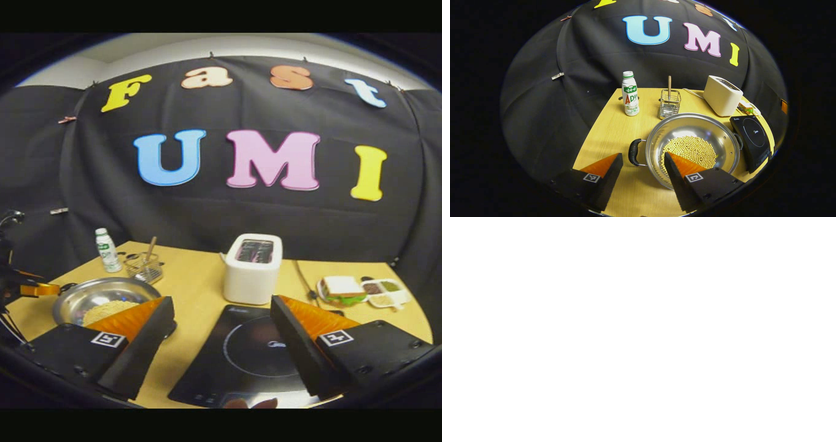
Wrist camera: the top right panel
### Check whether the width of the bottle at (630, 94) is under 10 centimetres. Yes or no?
Yes.

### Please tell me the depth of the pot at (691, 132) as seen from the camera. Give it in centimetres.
29.1 centimetres.

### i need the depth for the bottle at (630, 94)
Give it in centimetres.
33.4 centimetres.

